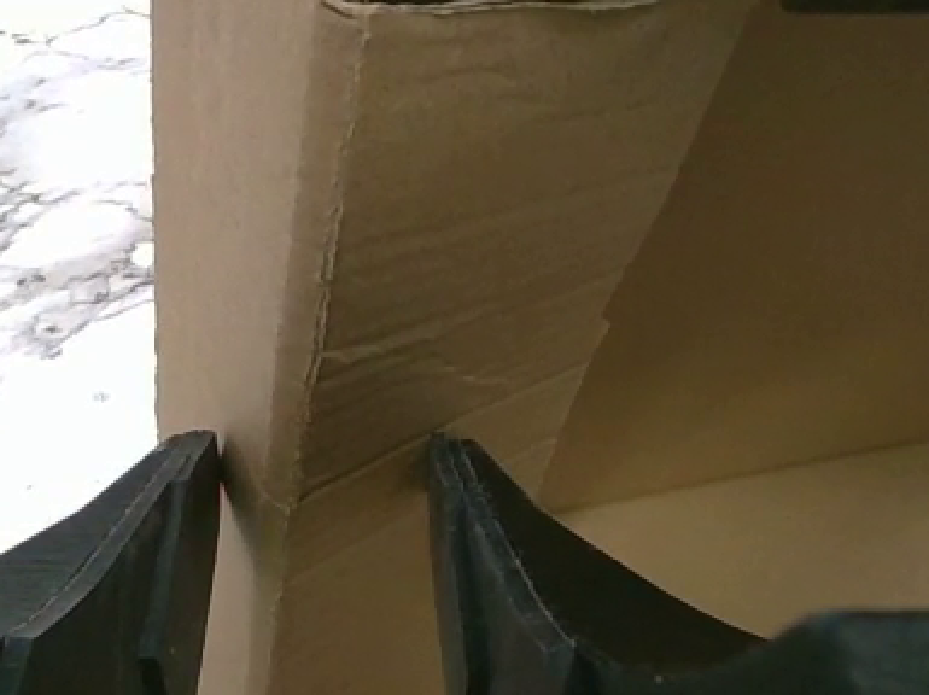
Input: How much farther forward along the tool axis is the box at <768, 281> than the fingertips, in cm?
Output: ~6.5 centimeters.
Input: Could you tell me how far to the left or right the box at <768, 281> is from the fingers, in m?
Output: Right 0.097 meters.
